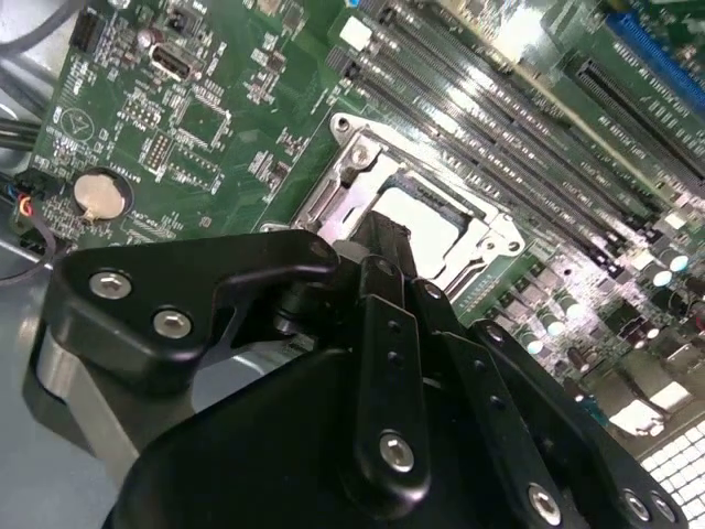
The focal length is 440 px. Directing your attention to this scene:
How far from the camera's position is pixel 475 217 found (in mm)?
187

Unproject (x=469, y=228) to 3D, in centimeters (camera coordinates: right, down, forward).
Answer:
(5.1, -1.4, 18.8)

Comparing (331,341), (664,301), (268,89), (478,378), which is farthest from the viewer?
(664,301)

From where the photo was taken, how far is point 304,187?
18.5cm

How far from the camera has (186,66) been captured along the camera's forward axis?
0.488ft

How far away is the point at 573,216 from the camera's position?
7.56 inches

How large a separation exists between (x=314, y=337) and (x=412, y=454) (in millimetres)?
53

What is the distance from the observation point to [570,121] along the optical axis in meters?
0.173

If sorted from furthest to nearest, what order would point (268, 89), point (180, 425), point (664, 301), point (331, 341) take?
point (664, 301) > point (268, 89) > point (331, 341) > point (180, 425)

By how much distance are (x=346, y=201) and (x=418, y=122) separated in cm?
4.2

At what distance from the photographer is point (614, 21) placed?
155 millimetres

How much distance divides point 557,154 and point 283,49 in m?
0.116

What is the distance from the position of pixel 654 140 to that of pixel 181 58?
183 millimetres

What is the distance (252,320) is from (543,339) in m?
0.177

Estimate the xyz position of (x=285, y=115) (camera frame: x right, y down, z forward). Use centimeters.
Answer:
(-2.5, -5.8, 17.0)

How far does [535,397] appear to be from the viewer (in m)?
0.100

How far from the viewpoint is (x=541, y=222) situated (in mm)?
194

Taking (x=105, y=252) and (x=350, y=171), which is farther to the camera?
(x=350, y=171)

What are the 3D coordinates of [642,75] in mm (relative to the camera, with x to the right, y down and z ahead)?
(113, -72, 167)

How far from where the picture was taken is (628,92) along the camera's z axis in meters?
0.165

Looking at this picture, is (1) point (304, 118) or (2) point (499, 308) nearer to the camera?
(1) point (304, 118)

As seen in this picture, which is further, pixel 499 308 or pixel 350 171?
pixel 499 308

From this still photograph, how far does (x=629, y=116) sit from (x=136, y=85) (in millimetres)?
190
